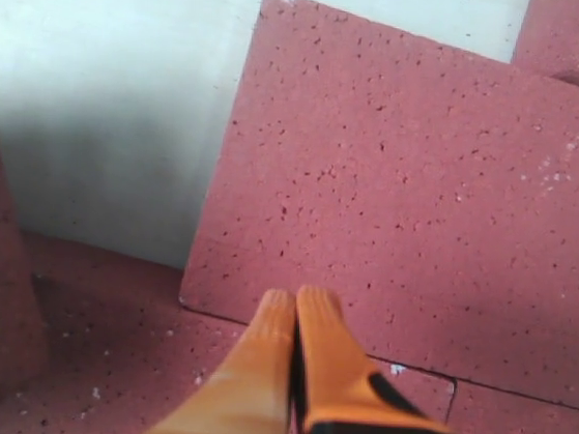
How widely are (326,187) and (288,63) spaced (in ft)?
0.151

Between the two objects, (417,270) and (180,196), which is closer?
(417,270)

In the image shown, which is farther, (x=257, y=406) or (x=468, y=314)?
(x=468, y=314)

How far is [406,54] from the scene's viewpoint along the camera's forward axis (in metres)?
0.178

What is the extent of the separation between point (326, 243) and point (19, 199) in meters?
0.142

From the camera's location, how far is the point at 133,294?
0.625ft

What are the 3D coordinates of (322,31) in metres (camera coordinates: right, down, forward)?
(0.012, -0.065, 0.175)

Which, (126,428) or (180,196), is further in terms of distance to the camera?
(180,196)

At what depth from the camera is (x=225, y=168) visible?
0.182 m

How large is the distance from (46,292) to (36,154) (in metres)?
0.073

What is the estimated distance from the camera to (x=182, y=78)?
8.88 inches

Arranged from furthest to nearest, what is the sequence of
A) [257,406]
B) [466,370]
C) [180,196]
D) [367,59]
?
1. [180,196]
2. [466,370]
3. [367,59]
4. [257,406]

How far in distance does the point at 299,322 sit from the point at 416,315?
0.350ft

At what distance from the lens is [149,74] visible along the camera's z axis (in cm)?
22.5

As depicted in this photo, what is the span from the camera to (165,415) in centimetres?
19.7

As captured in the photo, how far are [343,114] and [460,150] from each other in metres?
0.045

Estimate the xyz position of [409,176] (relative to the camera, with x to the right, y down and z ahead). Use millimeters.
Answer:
(44, -15, 185)

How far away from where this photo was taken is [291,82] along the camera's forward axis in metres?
0.177

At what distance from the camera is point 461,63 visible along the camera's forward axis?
18.0cm

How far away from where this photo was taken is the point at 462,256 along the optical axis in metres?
0.192

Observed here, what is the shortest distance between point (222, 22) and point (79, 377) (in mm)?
154

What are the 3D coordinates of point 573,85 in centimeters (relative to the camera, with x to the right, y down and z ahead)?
(10.4, -4.8, 18.4)

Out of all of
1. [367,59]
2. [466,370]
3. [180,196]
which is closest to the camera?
[367,59]
